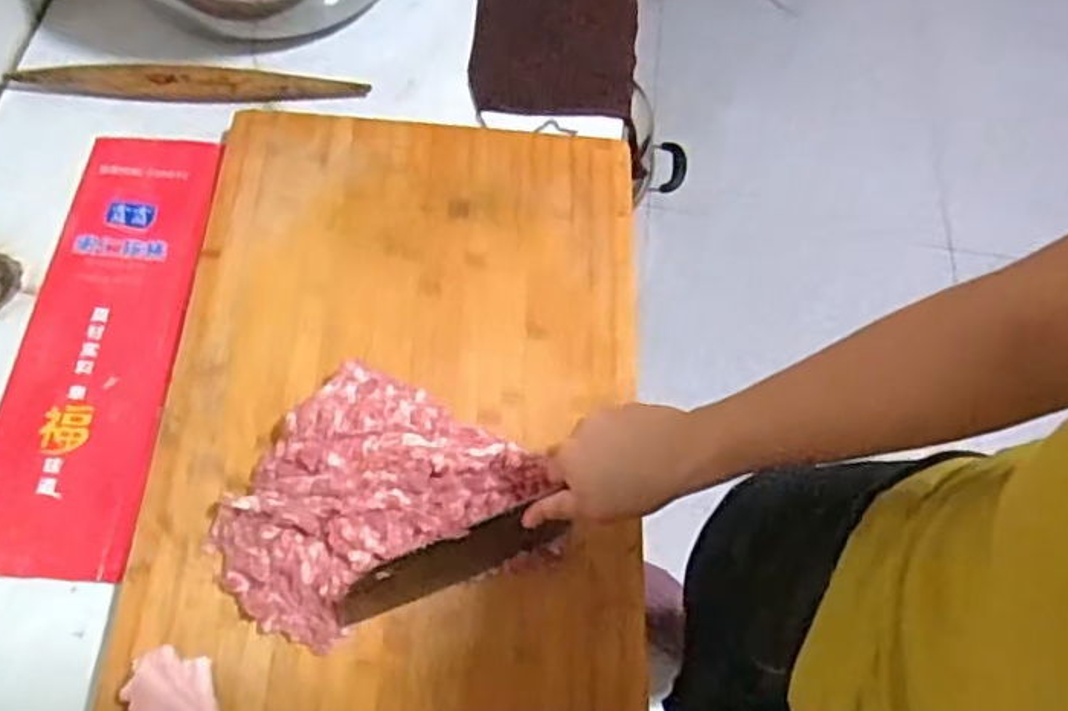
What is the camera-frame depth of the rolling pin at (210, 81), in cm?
82.3
